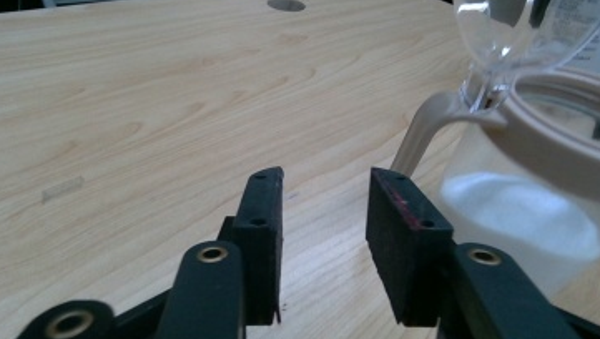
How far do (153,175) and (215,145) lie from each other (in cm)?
4.6

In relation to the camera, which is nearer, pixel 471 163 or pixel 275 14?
pixel 471 163

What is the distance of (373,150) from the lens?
262mm

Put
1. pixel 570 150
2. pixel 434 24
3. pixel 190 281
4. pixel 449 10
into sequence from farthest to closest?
pixel 449 10 → pixel 434 24 → pixel 570 150 → pixel 190 281

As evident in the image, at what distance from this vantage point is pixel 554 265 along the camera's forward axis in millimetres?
162

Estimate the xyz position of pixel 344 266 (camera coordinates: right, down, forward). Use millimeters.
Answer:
(23, 50, 186)

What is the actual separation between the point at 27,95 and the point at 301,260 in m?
0.235

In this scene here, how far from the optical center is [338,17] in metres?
0.452

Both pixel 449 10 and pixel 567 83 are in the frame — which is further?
pixel 449 10

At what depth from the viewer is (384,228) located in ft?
0.297

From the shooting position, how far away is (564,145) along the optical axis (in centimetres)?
12.6

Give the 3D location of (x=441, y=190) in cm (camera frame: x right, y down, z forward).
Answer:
(7.4, 1.1, 19.1)

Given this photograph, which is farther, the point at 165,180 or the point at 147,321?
the point at 165,180

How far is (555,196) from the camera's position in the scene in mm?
141

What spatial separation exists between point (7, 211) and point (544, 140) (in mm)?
248

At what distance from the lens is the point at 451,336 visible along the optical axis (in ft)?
0.233

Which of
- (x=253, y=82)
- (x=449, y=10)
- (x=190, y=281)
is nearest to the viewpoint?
(x=190, y=281)

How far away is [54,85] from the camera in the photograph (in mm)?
270

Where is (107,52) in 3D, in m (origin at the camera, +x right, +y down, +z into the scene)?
(-0.172, -0.104, 0.318)

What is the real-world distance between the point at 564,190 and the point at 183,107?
23.7cm

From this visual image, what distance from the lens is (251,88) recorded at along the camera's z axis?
0.302 metres

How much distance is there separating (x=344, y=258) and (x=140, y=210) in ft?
0.374
